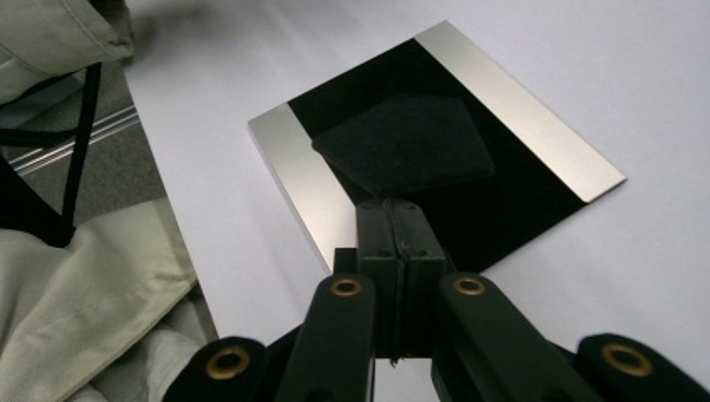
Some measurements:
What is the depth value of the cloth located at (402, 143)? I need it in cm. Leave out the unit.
22.0
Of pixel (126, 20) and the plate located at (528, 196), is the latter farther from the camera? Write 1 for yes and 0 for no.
0
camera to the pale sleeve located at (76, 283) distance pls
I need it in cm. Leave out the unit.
22.0
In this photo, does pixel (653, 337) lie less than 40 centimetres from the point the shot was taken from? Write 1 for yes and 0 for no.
1
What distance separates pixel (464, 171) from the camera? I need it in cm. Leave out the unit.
20.8
